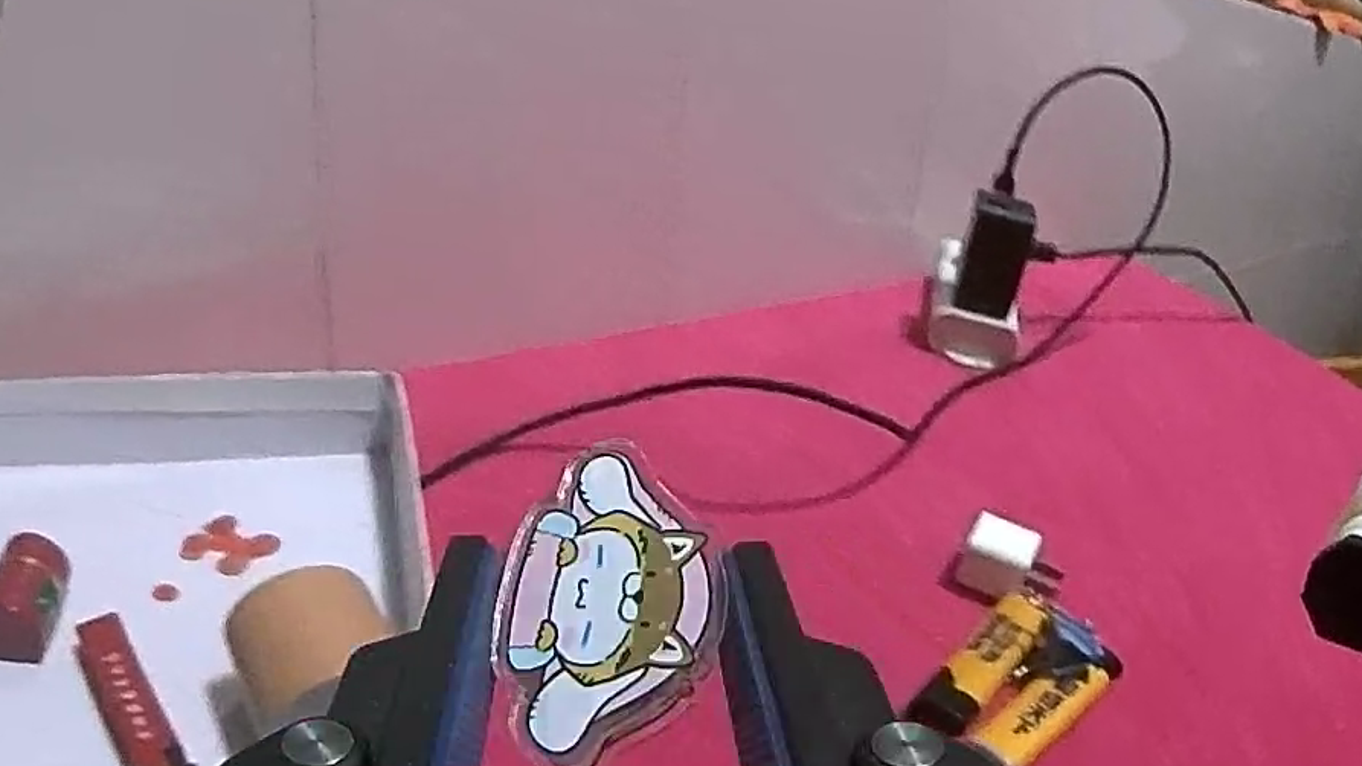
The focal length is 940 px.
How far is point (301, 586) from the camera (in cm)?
26.9
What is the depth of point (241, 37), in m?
0.38
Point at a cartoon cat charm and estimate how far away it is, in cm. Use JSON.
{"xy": [612, 612], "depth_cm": 10.9}
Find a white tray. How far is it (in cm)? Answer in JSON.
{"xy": [102, 467], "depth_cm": 38.2}
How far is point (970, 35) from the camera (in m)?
0.57
